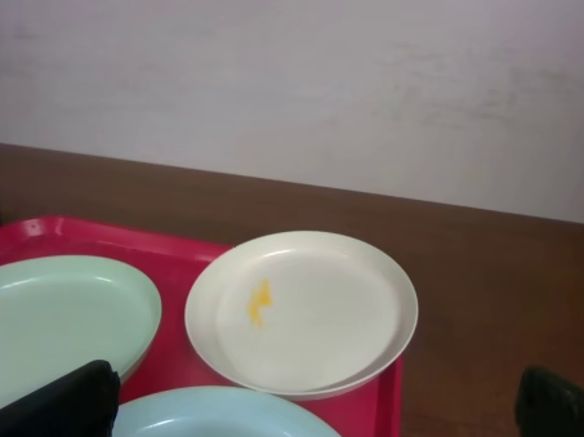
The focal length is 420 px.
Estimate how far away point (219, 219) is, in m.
0.519
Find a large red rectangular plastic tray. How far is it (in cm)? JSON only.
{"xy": [170, 258], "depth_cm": 43.0}
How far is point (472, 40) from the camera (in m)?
0.518
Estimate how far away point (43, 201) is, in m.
0.523
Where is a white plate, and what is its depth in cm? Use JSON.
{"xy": [302, 308], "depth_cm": 35.9}
